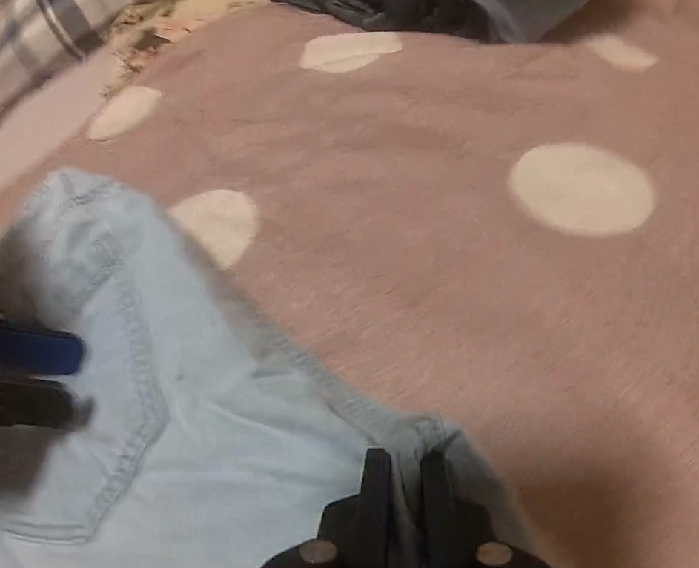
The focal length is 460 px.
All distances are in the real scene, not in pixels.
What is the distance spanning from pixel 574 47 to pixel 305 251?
24.5 cm

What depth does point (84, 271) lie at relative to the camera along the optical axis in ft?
0.577

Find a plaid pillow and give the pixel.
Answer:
(112, 7)

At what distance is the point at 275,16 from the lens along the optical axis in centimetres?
35.5

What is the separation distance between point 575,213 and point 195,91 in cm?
27.5

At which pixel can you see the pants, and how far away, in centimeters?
(201, 429), 13.1 centimeters

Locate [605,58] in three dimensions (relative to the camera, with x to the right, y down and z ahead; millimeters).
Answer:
(169, -166, 254)

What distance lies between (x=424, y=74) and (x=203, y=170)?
14.4cm

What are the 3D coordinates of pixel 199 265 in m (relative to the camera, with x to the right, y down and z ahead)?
(-0.056, -0.008, 0.164)

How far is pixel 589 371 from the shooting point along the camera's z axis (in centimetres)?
13.7

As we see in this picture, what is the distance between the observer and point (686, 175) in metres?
0.183

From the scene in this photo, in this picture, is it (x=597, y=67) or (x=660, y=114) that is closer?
(x=660, y=114)

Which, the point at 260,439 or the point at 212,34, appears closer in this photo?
the point at 260,439

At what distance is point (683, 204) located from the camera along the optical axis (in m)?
0.173

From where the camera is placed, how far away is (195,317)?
15.0cm

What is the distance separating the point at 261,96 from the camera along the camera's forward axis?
0.281 m

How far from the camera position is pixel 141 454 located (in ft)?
0.435

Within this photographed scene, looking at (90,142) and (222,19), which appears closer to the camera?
(90,142)

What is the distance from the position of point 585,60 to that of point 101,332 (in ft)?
1.052
